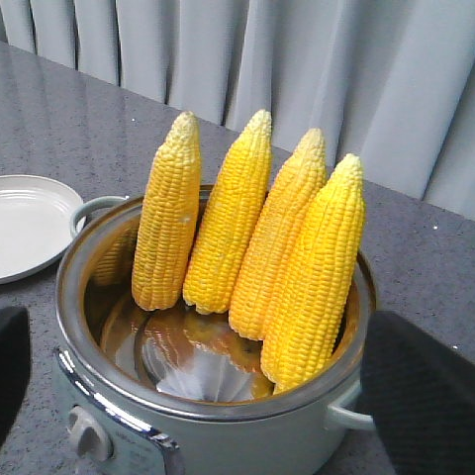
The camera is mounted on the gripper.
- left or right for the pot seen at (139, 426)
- left
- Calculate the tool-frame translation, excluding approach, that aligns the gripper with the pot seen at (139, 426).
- 1.4 inches left, then 5.8 inches down
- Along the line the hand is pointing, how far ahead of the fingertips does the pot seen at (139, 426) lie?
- roughly 5.1 inches
